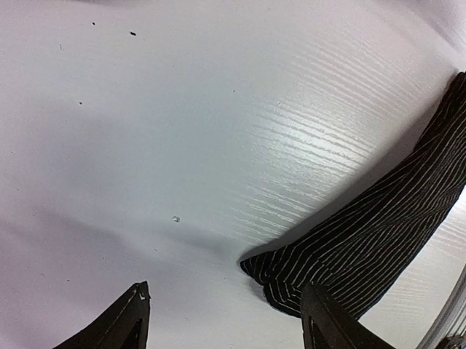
camera to the black pinstriped cloth garment at x=357, y=252 distance pls
Roughly is fine.
Roughly 153 millimetres
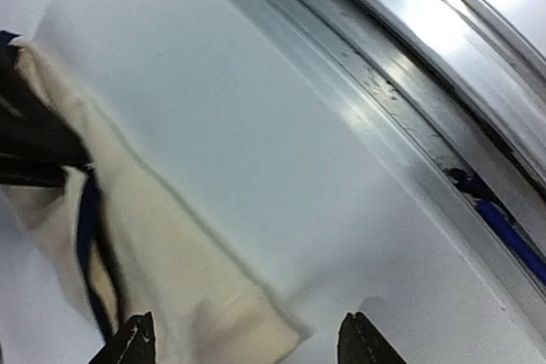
camera to the cream cloth at x=221, y=333 distance pls
Roughly is fine.
Roughly 126 millimetres
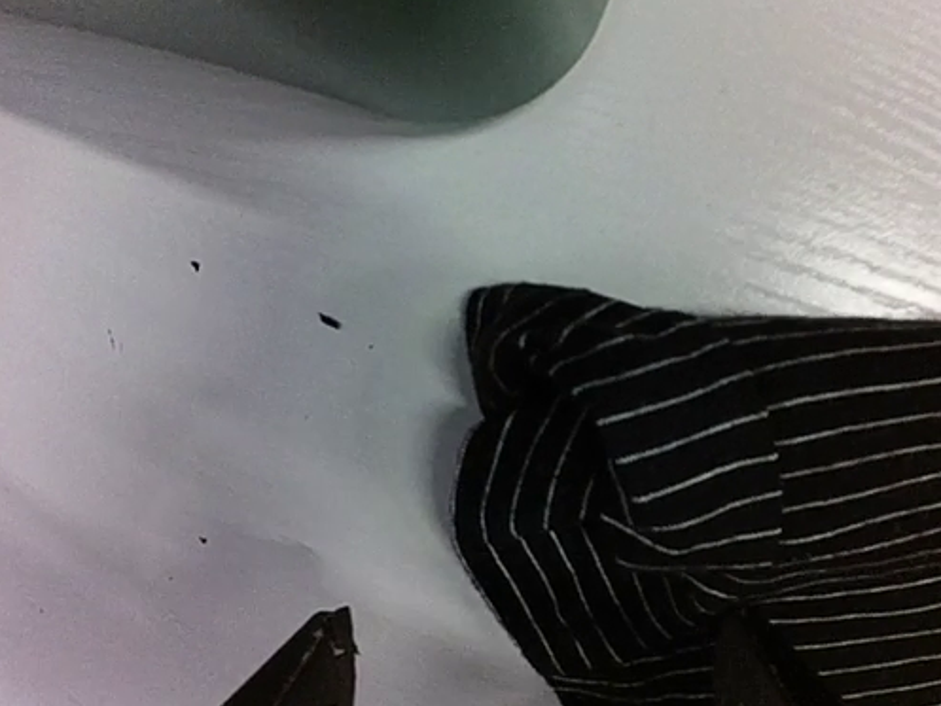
camera to the black pinstriped cloth garment at x=926, y=498 distance pls
Roughly is fine.
Roughly 94 millimetres
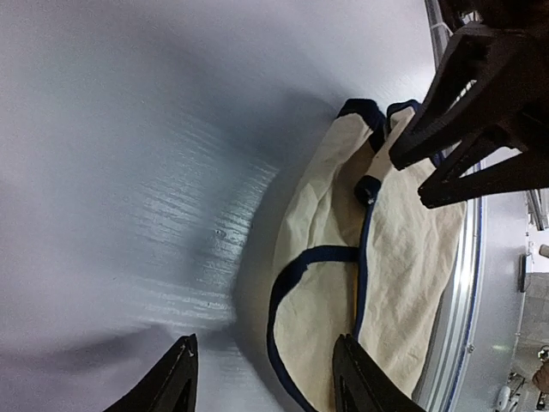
camera to the cream cloth at x=413, y=239 distance pls
Roughly is fine.
Roughly 176 millimetres
